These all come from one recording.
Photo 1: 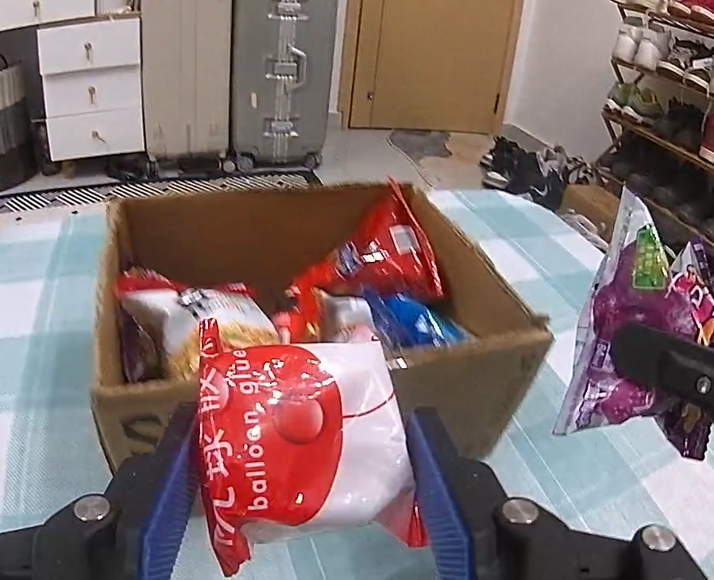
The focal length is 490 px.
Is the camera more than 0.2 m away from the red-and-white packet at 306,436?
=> Nope
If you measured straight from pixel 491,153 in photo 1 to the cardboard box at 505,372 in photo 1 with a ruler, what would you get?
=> Approximately 2.2 m
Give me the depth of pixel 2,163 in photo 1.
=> Approximately 1.4 m
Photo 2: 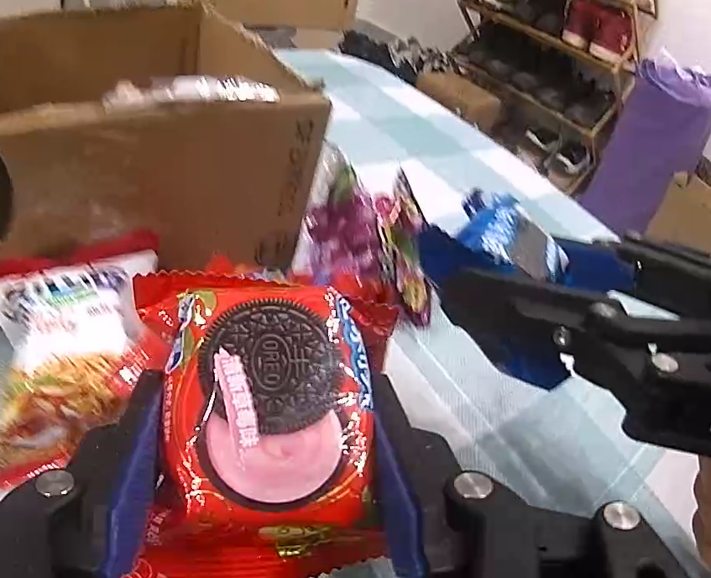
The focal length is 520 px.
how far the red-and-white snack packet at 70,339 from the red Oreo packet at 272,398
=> Approximately 0.1 m
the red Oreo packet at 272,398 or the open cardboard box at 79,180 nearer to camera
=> The red Oreo packet
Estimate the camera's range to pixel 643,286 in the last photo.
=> Approximately 0.2 m
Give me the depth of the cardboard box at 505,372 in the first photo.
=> Approximately 0.2 m
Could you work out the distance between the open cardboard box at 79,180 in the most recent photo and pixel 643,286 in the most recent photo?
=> Approximately 0.2 m
